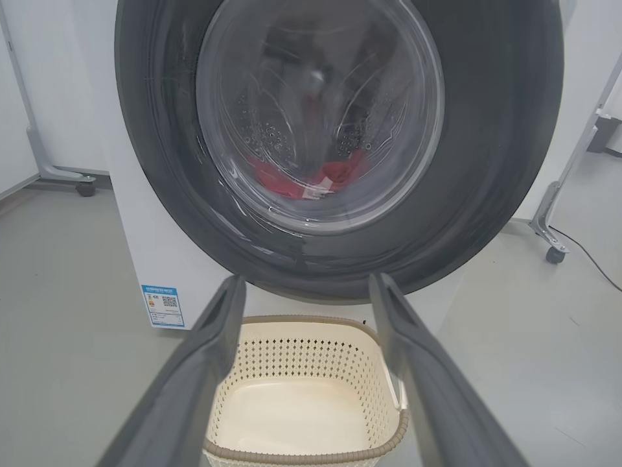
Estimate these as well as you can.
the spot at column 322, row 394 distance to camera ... 530 millimetres
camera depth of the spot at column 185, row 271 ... 520 millimetres
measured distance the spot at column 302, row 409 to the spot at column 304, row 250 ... 261 millimetres
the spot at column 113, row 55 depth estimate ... 359 millimetres
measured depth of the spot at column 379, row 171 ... 453 millimetres
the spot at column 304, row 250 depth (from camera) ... 447 millimetres
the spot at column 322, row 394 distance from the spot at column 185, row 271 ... 301 millimetres
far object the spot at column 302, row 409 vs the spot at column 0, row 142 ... The spot at column 0, row 142
